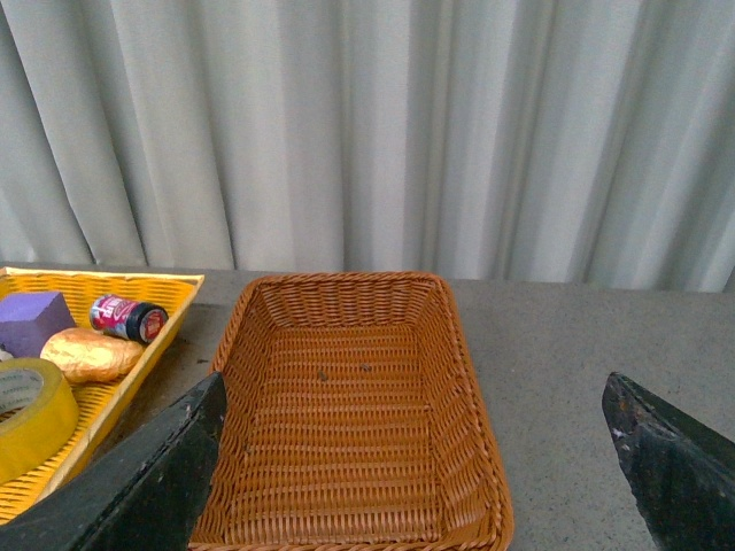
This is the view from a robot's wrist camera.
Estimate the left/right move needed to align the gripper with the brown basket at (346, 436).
left: 0.028 m
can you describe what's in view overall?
An empty brown woven basket sits in the middle of a grey surface, with a light grey curtain behind it. On the left is a yellow basket holding a purple block, a roll of yellow tape, a dark can-like item and a tan, bread-like item. Two dark textured gripper fingers come in from the lower left and right.
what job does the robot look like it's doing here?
Probably moving items between the two baskets, though nothing is being held yet.
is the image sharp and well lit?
Yes, it's reasonably sharp with soft, even lighting.
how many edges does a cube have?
12 edges
